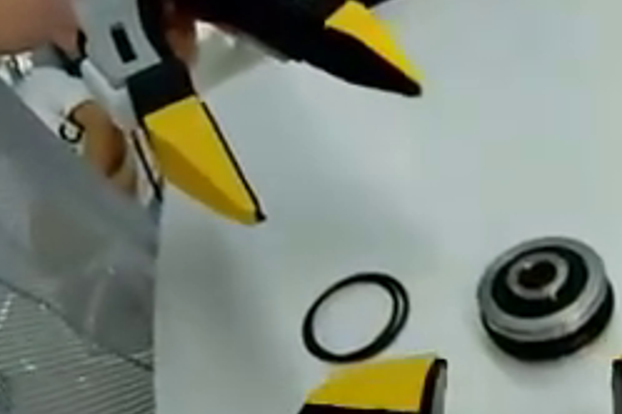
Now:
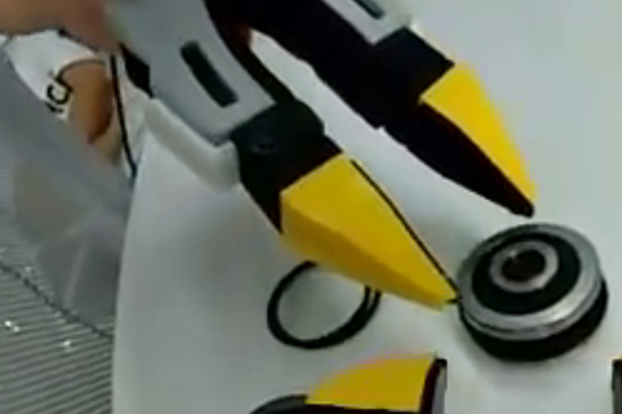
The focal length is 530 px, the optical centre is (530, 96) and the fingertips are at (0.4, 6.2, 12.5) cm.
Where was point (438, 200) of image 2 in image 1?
[456, 220]
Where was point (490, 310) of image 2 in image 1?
[508, 314]
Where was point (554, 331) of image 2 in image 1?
[565, 332]
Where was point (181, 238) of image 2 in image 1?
[212, 265]
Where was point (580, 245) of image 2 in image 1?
[588, 255]
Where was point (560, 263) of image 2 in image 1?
[570, 271]
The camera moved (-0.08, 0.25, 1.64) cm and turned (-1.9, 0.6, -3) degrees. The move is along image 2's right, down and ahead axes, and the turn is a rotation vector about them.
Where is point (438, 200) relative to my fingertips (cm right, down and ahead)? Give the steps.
Same point in image 1: (456, 220)
Lens distortion: small
With the camera's turn undone = (456, 220) rotated by (1.9, -0.6, 3) degrees = (445, 198)
Shift in x = 445 - 438 = 7 px, too small to triangulate
Depth ≈ 21.0 cm
Right of the camera ≈ -3.7 cm
Down from the camera ≈ 4.3 cm
From the fingertips = (right, down, depth) - fingertips = (-3.7, 4.3, 21.0) - (0.4, 6.2, 12.5) = (-4.1, -1.9, 8.5) cm
Is that point where the fingertips would close? no
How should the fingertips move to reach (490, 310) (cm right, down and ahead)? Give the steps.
Same point in image 1: (508, 314)
Lens distortion: too large to triangulate
Depth ≈ 13.4 cm
Right of the camera ≈ -1.1 cm
Down from the camera ≈ 5.8 cm
From the fingertips = (right, down, depth) - fingertips = (-1.1, 5.8, 13.4) - (0.4, 6.2, 12.5) = (-1.5, -0.4, 0.9) cm
Is that point where the fingertips would close? maybe
